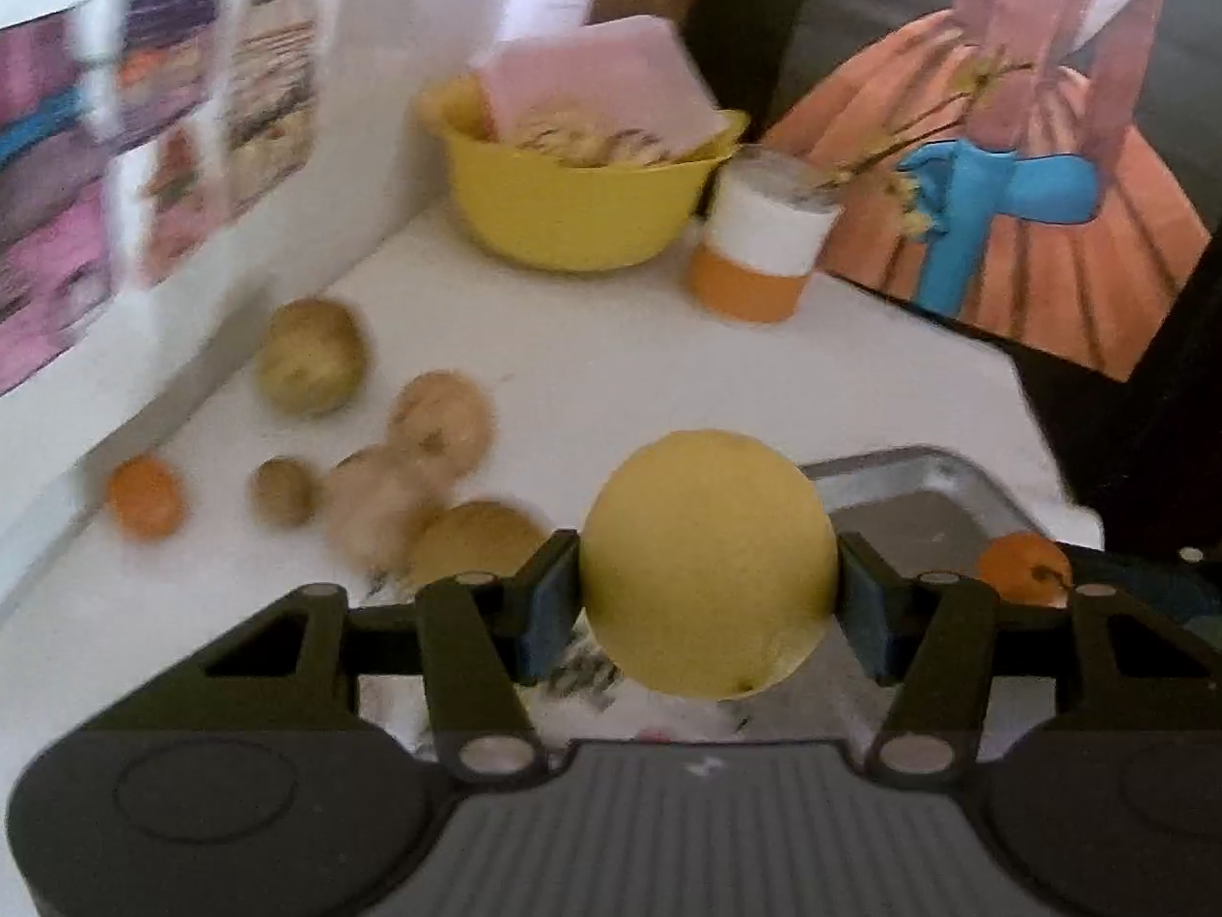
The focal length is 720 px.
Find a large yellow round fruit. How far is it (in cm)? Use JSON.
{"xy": [708, 564], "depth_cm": 12.3}
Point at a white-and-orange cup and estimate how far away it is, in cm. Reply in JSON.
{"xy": [773, 215], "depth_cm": 43.5}
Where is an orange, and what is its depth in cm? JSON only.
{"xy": [1025, 569], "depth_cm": 17.5}
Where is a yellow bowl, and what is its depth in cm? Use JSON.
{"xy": [526, 207], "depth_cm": 40.5}
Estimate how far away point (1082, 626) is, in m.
0.080
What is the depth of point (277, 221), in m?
0.292
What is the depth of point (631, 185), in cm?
39.8
